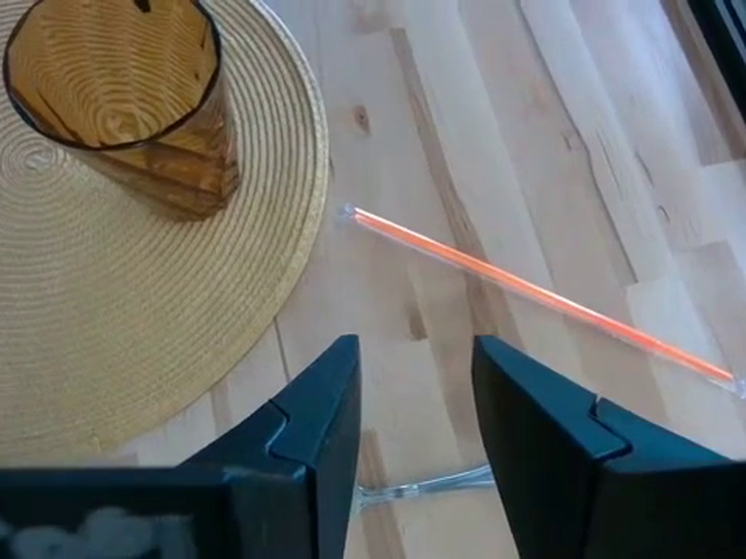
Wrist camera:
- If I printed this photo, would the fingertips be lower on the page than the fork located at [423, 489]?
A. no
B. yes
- A.
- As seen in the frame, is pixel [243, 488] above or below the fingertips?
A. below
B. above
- A.
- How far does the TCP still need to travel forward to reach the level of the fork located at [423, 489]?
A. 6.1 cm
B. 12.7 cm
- B.
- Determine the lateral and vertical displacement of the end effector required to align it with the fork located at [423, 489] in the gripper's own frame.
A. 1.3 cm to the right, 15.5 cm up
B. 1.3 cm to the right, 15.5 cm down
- B.
